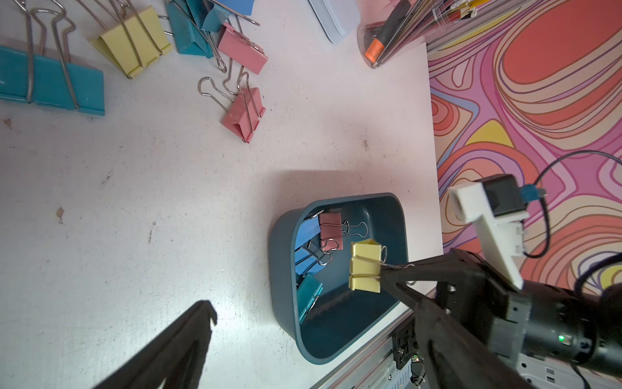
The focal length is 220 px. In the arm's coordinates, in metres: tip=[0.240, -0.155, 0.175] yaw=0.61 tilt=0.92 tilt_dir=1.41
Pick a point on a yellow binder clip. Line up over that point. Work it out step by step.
Yellow binder clip: pixel (366, 262)
Spot straight below the gripper: (200, 265)
Offset right in the picture ≈ 0.154 m
Offset up in the picture ≈ -0.005 m
Picture right, in the arm's axes = (cos(yaw), sin(yaw)) = (cos(0.61), sin(0.61)) = (0.820, 0.573)
Picture up, in the arm's axes = (-sin(yaw), cos(yaw)) = (-0.573, 0.820)
Move = offset right × picture right + offset up × picture up = 0.154 × (0.820, 0.573) + (-0.005) × (-0.573, 0.820) = (0.129, 0.084) m
Goal = tip + move = (0.240, -0.155) + (0.129, 0.084) = (0.369, -0.071) m
Length of the move = √(0.129² + 0.084²) = 0.154 m
Lined up before moving (within 0.02 m)? 0.154 ≥ 0.02, so no
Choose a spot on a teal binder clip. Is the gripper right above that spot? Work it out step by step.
Teal binder clip: pixel (76, 89)
Spot straight below the gripper: (200, 265)
Offset right in the picture ≈ -0.096 m
Offset up in the picture ≈ 0.128 m
Picture right, in the arm's axes = (cos(yaw), sin(yaw)) = (cos(0.61), sin(0.61)) = (0.820, 0.573)
Picture up, in the arm's axes = (-sin(yaw), cos(yaw)) = (-0.573, 0.820)
Move = offset right × picture right + offset up × picture up = -0.096 × (0.820, 0.573) + 0.128 × (-0.573, 0.820) = (-0.152, 0.050) m
Goal = tip + move = (0.240, -0.155) + (-0.152, 0.050) = (0.088, -0.105) m
Length of the move = √((-0.152)² + 0.050²) = 0.160 m
Lined up (within 0.02 m)? 0.160 ≥ 0.02, so no
